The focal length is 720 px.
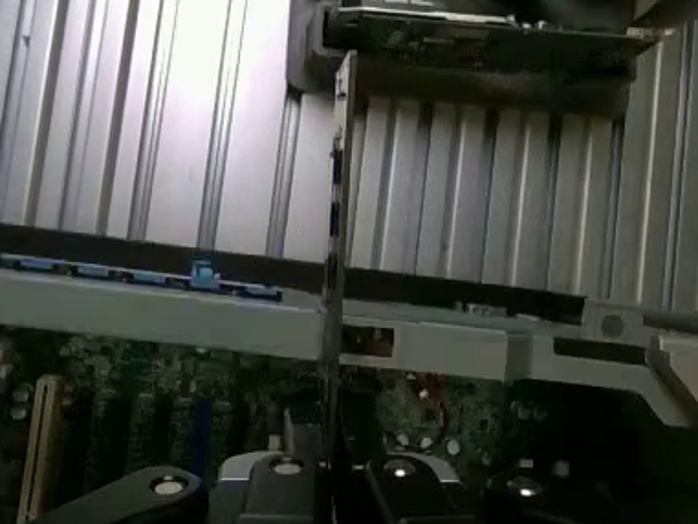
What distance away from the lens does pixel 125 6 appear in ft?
1.279

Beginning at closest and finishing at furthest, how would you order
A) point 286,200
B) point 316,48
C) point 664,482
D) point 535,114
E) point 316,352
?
point 316,352
point 664,482
point 316,48
point 286,200
point 535,114

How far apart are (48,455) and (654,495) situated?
0.954ft

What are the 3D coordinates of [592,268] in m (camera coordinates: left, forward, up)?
(-0.142, 0.444, -0.003)

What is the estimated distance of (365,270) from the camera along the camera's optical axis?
1.324ft

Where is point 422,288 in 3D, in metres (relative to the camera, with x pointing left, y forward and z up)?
(-0.040, 0.408, -0.014)

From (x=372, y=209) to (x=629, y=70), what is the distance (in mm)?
157

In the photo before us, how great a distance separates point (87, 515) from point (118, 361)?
0.976 feet

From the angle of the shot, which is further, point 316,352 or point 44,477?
point 44,477

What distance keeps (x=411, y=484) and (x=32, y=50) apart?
1.181ft

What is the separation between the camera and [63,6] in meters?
0.385

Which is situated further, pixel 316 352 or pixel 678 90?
pixel 678 90

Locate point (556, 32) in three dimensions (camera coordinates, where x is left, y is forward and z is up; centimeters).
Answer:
(-10.0, 35.3, 11.2)

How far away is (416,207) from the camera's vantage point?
1.399 feet

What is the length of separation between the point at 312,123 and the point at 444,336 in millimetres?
198

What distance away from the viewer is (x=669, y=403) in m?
0.288

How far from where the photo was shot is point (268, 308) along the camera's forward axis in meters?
0.241

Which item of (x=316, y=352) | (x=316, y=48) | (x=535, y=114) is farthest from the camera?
(x=535, y=114)

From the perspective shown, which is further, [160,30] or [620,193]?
[620,193]

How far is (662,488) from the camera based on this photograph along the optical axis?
34.8cm

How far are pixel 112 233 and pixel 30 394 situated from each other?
3.72 inches

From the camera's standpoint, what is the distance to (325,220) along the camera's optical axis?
0.414 metres

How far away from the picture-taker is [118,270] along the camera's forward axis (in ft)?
1.205
